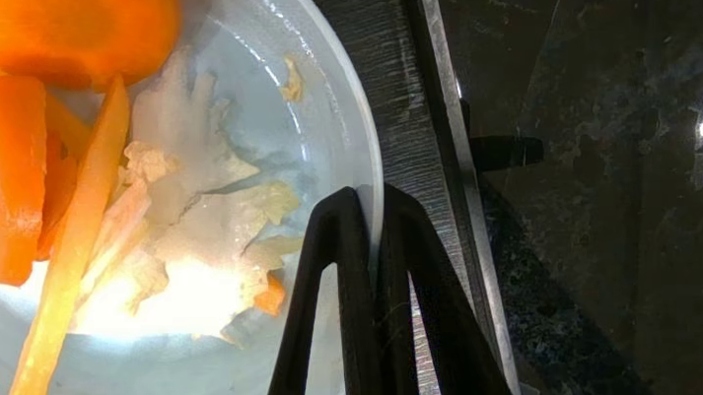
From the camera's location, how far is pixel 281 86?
15.0 cm

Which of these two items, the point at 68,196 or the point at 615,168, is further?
the point at 615,168

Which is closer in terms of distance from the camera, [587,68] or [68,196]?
[68,196]

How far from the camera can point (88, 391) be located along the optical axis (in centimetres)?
15.1

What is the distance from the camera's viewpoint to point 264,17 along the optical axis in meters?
0.14

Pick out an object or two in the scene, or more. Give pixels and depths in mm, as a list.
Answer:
- scraps [63,0]: 133 mm

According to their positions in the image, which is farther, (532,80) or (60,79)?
(532,80)

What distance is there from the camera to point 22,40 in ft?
0.44

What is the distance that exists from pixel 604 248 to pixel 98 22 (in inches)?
5.33

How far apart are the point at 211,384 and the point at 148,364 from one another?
18 millimetres

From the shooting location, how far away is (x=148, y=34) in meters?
0.14

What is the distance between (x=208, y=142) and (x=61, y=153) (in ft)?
0.11

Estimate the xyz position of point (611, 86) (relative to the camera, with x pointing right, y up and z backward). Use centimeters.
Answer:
(6.3, 2.7, -15.9)

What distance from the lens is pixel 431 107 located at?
0.16 meters

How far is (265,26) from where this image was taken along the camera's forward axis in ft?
0.47

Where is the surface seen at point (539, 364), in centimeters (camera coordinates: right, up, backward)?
(5.3, -4.7, -17.8)

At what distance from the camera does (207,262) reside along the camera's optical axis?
15.3 centimetres
